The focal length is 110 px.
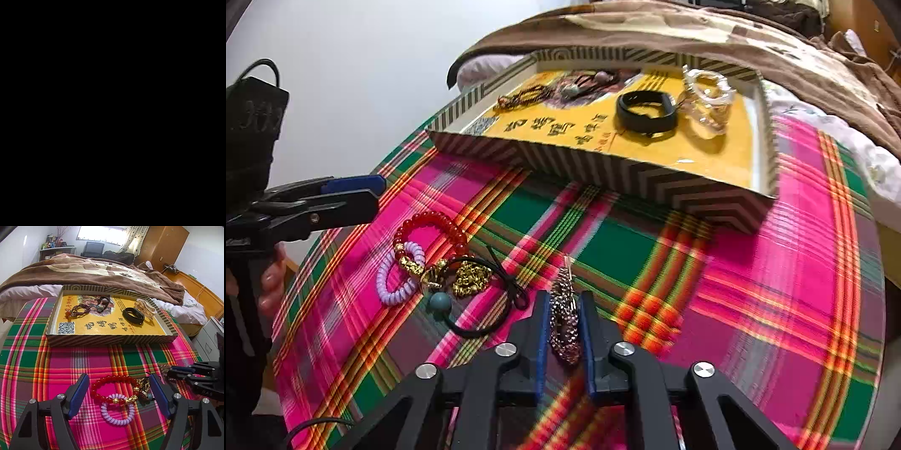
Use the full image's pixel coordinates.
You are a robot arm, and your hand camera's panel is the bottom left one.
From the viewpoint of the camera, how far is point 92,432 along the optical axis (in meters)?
0.103

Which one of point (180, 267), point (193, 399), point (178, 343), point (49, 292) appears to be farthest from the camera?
point (180, 267)

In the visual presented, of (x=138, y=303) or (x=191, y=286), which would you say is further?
(x=191, y=286)

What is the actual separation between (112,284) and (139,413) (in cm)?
65.6

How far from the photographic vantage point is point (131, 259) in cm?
191.7

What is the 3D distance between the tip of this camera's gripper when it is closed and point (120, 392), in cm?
5.4

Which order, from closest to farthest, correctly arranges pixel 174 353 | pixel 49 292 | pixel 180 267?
pixel 174 353 < pixel 49 292 < pixel 180 267

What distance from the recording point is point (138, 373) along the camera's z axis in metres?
0.192

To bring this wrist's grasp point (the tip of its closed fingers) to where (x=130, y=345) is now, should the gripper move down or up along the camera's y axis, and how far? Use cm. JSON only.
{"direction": "up", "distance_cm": 2.8}

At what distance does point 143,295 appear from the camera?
39.9cm

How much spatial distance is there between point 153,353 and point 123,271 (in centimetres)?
117.2

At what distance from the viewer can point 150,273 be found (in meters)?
1.338

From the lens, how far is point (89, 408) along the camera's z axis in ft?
0.422

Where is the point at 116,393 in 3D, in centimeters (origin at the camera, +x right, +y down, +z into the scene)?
(0.7, 8.8, 15.2)

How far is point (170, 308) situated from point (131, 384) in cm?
70.3

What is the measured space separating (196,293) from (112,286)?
4.538ft

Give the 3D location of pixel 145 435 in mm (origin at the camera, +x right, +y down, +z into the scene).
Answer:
(51, 155, 109)

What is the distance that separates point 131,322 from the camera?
28.8 centimetres

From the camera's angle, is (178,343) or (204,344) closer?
(178,343)

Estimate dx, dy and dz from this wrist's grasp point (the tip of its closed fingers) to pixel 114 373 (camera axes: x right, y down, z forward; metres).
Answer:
(-0.005, 0.018, 0.053)

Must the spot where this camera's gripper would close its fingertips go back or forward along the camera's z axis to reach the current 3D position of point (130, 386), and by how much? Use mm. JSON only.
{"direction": "forward", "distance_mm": 43}

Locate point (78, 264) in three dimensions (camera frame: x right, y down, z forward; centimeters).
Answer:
(-28.7, -62.3, 70.4)

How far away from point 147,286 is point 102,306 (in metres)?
0.775

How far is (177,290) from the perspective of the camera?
3.295 ft

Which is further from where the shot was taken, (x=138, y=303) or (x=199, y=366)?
(x=138, y=303)

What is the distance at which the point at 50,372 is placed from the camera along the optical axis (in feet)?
0.493

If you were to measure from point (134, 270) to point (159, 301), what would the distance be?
3.741ft
